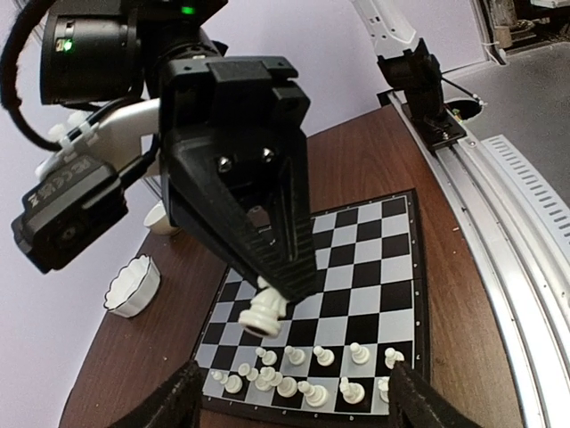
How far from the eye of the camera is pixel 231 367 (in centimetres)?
29.5

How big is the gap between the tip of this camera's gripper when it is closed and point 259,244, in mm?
54

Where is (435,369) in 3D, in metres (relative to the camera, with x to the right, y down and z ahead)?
(0.118, 0.123, 0.211)

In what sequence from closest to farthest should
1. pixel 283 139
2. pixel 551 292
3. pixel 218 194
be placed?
1. pixel 218 194
2. pixel 283 139
3. pixel 551 292

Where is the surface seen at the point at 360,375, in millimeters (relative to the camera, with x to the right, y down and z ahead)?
(56, 129, 226)

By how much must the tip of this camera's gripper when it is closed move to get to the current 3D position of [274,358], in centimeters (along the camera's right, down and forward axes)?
(-2.0, 8.2, 18.3)

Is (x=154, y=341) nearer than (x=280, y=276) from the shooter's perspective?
No

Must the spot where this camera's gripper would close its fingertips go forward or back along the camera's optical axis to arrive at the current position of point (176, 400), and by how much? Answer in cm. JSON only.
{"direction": "back", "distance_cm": 2.3}

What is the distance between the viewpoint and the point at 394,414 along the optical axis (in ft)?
0.271

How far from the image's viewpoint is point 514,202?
275 millimetres

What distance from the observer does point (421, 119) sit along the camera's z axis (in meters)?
0.462

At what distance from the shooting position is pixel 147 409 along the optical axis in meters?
0.060

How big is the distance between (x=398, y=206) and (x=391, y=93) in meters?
0.431

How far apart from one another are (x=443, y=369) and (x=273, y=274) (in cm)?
18.8

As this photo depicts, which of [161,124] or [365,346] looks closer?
[161,124]

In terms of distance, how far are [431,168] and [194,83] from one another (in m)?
0.372

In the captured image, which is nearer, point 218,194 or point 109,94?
point 218,194

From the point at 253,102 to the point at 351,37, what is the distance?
1.951 feet

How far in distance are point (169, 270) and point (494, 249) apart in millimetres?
544

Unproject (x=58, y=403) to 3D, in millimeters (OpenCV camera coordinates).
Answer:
(-472, 363, 397)

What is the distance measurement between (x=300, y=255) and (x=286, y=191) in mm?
31

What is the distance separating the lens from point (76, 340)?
0.500 m

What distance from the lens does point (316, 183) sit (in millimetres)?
518

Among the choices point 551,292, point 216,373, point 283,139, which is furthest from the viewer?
point 216,373

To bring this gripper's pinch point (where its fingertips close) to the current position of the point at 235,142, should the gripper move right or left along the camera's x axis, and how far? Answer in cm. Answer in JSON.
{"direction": "left", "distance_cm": 2.7}

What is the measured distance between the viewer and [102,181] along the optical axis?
10.4 centimetres

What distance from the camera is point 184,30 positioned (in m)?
0.160
